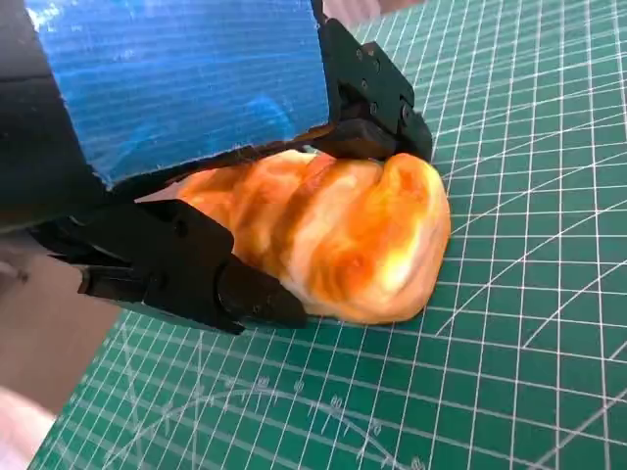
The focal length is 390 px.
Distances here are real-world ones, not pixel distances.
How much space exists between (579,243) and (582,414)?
50 mm

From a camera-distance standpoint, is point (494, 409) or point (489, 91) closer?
point (494, 409)

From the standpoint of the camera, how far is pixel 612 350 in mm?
97

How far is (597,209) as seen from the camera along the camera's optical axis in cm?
11.9

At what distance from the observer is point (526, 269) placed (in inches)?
4.67

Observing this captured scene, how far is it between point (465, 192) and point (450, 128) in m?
0.040

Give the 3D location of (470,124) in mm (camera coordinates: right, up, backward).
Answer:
(69, 49, -166)

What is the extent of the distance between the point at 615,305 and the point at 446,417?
0.178 ft

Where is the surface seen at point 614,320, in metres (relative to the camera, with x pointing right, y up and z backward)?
(0.079, -0.022, -0.100)

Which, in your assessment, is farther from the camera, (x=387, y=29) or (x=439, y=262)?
(x=387, y=29)

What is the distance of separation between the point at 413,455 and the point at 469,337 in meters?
0.037

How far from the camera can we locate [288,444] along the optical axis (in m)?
0.123

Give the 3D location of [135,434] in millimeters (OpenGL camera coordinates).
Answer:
(-72, -81, -156)

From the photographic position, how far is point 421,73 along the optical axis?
0.205m

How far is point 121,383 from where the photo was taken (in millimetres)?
178

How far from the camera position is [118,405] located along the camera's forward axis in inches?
6.69

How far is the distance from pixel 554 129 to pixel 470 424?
4.37 inches

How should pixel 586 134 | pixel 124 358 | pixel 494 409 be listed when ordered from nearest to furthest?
pixel 494 409 < pixel 586 134 < pixel 124 358

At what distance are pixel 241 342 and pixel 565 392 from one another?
111 mm

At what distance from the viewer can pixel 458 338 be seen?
0.117 m

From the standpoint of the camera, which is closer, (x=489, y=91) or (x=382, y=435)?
(x=382, y=435)

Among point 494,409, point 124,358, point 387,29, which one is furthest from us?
point 387,29

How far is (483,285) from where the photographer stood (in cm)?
12.2
